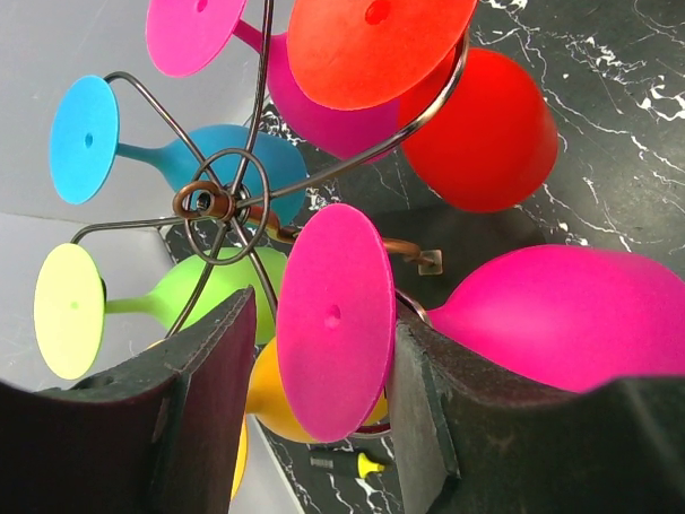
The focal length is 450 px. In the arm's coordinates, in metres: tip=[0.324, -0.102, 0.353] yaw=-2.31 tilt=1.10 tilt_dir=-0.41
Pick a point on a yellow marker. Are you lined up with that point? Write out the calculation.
Yellow marker: pixel (356, 464)
Going straight down, the gripper lands at: (316, 302)
Gap right in the picture: about -0.163 m (measured in the arm's xy plane; from this camera angle, the point appears right of the landing spot)
Gap up in the picture: about -0.179 m
Picture right, in the arm's axes = (cos(yaw), sin(yaw)) = (cos(-2.31), sin(-2.31)) = (-0.674, -0.739)
Picture up, in the arm's axes = (-sin(yaw), cos(yaw)) = (0.739, -0.674)
Move = gap right * picture right + gap up * picture up = -0.163 * (-0.674, -0.739) + (-0.179) * (0.739, -0.674) = (-0.022, 0.241) m
Goal = tip + move = (0.324, -0.102) + (-0.022, 0.241) = (0.302, 0.139) m
Length of the move = sqrt((-0.022)^2 + 0.241^2) = 0.242 m
Lined up (within 0.02 m)? 0.242 >= 0.02, so no
